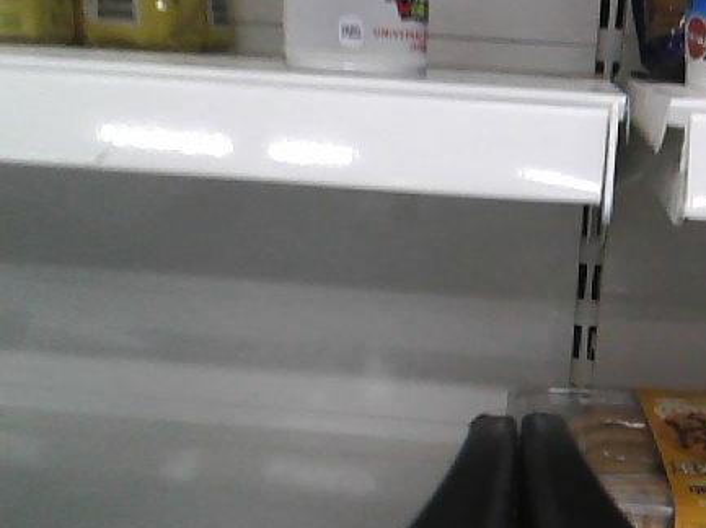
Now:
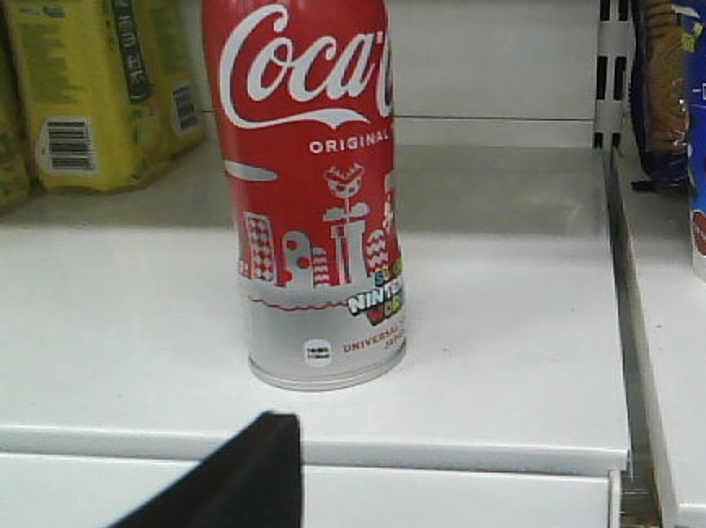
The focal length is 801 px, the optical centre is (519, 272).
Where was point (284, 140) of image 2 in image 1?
out of view
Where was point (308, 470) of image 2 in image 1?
[337, 93]
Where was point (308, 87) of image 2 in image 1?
out of view
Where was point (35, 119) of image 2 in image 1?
out of view
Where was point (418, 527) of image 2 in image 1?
[434, 144]
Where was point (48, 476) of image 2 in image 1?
[100, 90]
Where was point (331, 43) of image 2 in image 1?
out of view
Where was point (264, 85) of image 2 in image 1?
out of view
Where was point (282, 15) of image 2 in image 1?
out of view
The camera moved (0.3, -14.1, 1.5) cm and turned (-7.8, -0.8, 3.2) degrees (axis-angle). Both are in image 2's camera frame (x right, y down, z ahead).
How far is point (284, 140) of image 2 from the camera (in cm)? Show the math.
Same point in image 1: out of view, so can't triangulate
Estimated depth ≈ 22.2 cm
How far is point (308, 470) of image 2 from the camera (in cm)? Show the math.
Same point in image 1: (337, 93)
Lens distortion: small
Without the rotation = (337, 93) rotated by (7.8, 0.8, -3.2) degrees = (329, -14)
Disparity in y = -14 - 470 = -484 px
Pixels from centre = -14 - 272 = -286 px
Depth = (focal length · move down - pixels from centre · move ahead) / disparity = (801 · (-14.1) - (-286) · 1.5) / (-484) = (-11294.1 - (-429)) / (-484) = -10865.1 / (-484) = 22.4 cm
